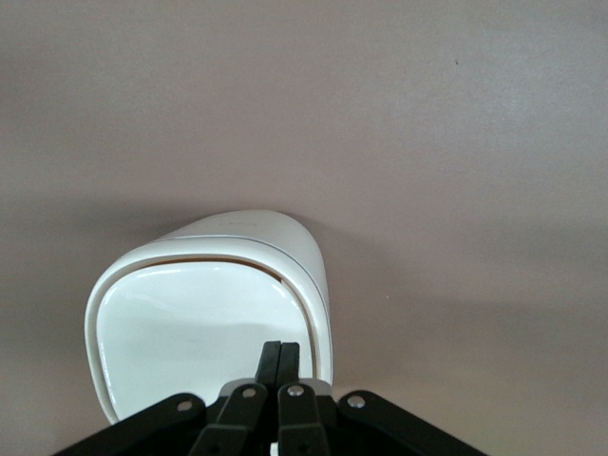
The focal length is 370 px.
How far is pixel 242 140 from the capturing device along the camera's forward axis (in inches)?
11.41

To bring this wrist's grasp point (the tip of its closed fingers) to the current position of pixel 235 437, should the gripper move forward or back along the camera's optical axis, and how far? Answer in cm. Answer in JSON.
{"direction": "back", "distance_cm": 7.3}

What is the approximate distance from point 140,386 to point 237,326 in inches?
2.45

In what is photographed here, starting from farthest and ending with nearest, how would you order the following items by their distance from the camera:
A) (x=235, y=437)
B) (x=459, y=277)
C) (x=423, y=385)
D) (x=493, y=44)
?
1. (x=423, y=385)
2. (x=459, y=277)
3. (x=493, y=44)
4. (x=235, y=437)

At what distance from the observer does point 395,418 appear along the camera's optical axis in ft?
0.310

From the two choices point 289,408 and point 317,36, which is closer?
point 289,408

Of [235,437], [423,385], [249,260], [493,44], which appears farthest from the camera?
[423,385]

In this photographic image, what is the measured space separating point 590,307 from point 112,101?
0.427 meters

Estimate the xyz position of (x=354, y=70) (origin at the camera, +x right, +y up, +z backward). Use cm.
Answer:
(3.5, 11.9, -27.5)

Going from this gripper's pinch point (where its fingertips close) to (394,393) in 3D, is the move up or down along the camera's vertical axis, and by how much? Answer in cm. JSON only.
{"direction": "down", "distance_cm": 9.7}

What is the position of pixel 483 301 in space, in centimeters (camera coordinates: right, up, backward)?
(14.8, -6.2, -30.9)

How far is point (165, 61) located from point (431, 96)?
206mm

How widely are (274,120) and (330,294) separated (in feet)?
0.496

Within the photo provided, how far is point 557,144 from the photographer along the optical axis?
27.9 centimetres

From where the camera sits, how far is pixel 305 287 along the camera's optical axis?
0.174 m

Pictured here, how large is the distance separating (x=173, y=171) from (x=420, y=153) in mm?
198

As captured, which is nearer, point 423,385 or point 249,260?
point 249,260

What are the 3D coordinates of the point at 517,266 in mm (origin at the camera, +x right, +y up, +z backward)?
(173, -31, -301)

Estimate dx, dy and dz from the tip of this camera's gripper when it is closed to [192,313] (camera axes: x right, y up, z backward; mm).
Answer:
(-45, 13, -17)

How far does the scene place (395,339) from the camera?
32.0cm

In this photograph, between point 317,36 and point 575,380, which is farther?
point 575,380

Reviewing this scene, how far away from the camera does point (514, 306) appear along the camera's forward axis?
1.011ft

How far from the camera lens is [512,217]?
292 millimetres

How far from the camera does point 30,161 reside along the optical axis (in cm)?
30.1

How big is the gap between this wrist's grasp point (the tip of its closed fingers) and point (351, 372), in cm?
19.6

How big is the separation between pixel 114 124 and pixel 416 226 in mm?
257

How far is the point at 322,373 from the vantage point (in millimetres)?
183
